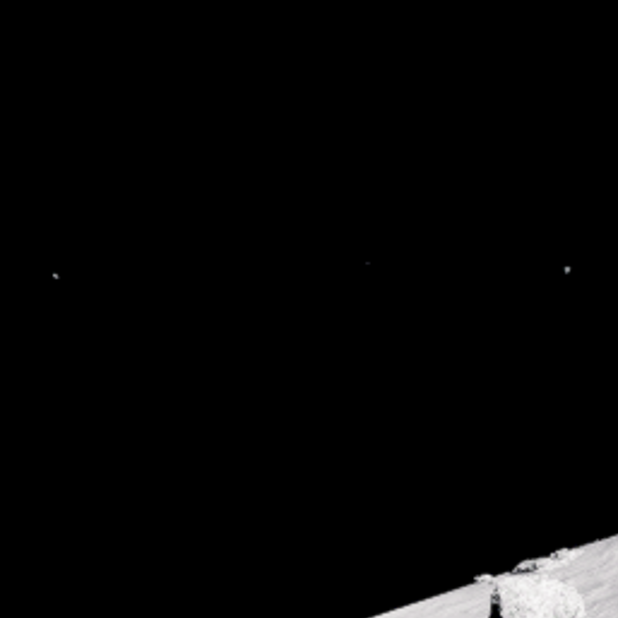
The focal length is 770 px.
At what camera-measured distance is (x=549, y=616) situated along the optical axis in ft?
79.2

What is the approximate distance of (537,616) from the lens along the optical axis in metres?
24.1

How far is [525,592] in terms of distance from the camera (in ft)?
80.4

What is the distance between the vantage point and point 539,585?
82.1 feet
